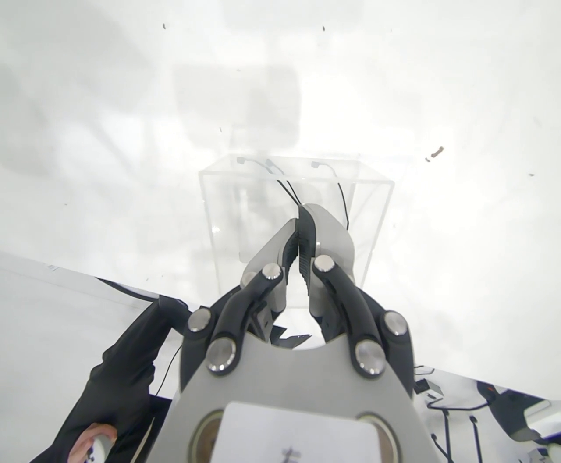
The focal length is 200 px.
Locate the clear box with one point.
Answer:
(376, 211)

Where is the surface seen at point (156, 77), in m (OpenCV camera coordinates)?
(-0.076, -0.075, 0.106)

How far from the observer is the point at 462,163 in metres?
0.135

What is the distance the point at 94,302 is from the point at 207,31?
5.178 ft

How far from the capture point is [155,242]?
6.07 inches

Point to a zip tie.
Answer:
(288, 190)

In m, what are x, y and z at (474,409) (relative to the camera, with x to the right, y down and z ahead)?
(1.720, 1.881, 1.888)

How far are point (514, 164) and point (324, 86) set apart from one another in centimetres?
14.3

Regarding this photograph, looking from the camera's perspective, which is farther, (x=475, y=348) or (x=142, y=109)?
(x=475, y=348)

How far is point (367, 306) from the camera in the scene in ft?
0.227

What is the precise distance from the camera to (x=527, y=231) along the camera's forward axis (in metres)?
0.163

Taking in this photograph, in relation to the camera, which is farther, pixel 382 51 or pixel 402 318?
pixel 382 51

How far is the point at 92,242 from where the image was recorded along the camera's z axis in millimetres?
152

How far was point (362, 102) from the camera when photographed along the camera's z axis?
115mm

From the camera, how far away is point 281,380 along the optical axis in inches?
2.12

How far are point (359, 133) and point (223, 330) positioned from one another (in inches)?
4.90

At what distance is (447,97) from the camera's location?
116mm

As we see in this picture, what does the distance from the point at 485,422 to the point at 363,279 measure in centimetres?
337.5

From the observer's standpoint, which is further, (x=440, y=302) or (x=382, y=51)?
(x=440, y=302)
